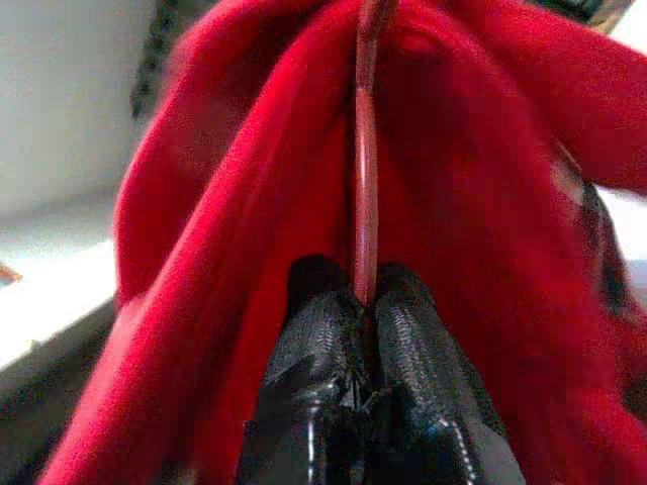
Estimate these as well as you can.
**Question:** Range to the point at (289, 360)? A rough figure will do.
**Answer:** 63mm

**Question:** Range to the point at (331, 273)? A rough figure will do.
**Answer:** 81mm

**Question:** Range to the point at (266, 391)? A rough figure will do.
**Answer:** 61mm

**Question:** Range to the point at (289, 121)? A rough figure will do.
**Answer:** 84mm

